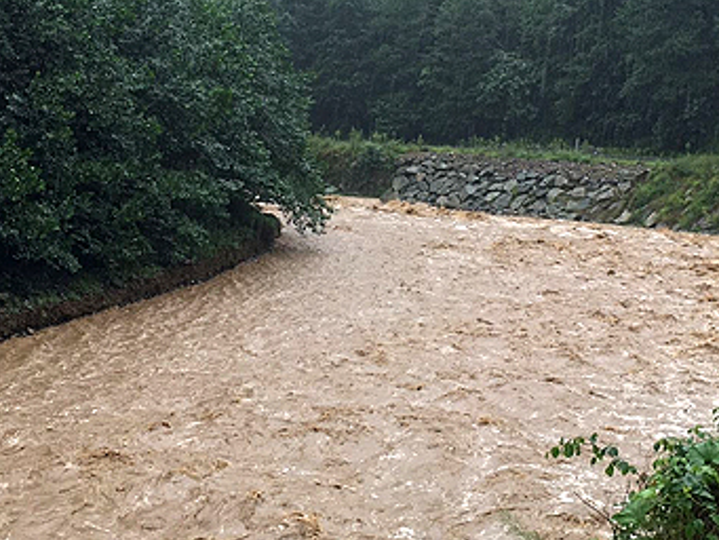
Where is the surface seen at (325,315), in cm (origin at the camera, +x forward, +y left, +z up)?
(1445, 47, -64)

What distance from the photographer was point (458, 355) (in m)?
11.8

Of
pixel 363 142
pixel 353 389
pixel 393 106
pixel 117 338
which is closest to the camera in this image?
pixel 353 389

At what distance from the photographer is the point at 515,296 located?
15.9 m

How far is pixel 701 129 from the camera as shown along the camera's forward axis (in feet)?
135

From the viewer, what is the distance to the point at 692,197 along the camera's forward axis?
28770 mm

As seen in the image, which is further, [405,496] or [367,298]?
[367,298]

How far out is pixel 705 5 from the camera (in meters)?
40.6

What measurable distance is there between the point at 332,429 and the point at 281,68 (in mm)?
13062

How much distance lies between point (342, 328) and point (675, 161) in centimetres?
2077

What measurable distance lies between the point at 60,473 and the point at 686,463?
5383 mm

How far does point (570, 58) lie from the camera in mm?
45878

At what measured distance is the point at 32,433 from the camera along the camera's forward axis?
30.1 ft

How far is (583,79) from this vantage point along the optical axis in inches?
1743

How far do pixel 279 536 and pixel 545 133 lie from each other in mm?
41395

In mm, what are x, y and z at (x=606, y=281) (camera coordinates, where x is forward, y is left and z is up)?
(17465, -4255, -201)

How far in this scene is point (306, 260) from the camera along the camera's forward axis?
64.2ft

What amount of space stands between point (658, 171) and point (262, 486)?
2536 centimetres

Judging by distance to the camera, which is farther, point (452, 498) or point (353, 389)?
point (353, 389)

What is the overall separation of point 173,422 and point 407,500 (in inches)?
113

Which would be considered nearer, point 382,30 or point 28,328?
point 28,328

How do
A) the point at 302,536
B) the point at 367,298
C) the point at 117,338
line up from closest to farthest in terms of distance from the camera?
the point at 302,536 → the point at 117,338 → the point at 367,298

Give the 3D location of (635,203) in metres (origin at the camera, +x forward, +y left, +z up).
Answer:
(30.12, -8.21, 1.97)
